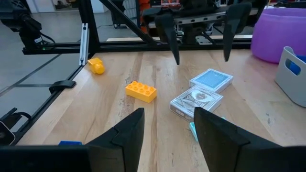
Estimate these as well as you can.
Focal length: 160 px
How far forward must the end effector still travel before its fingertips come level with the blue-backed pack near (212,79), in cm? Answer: Approx. 25.2 cm.
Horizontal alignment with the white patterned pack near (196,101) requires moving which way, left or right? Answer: Right.
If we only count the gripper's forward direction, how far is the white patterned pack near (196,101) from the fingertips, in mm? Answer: Approx. 174 mm.
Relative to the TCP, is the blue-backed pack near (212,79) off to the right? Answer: Yes.
